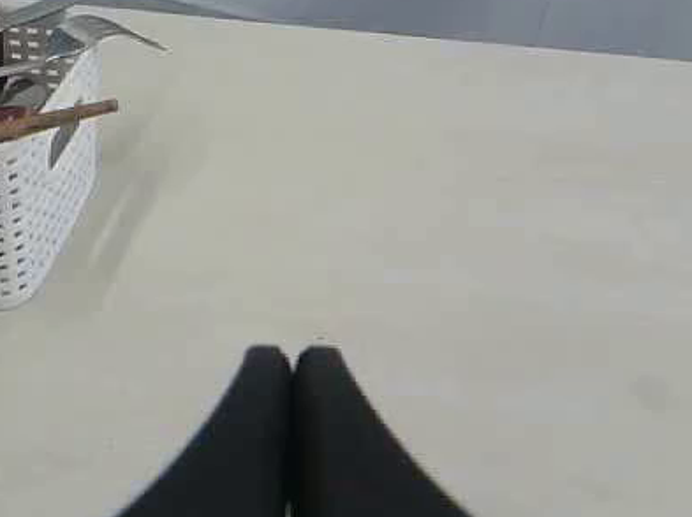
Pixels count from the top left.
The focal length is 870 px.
Could you figure out which of the spot at column 435, row 417 and the spot at column 175, row 69 is farther away?
The spot at column 175, row 69
Which is nearer in depth, the spot at column 351, row 194 or the spot at column 219, row 71?
The spot at column 351, row 194
closer to camera: the spot at column 377, row 155 or the spot at column 638, row 421?
The spot at column 638, row 421
What's the depth to the spot at column 178, row 139? Roughly is fine.
539 millimetres
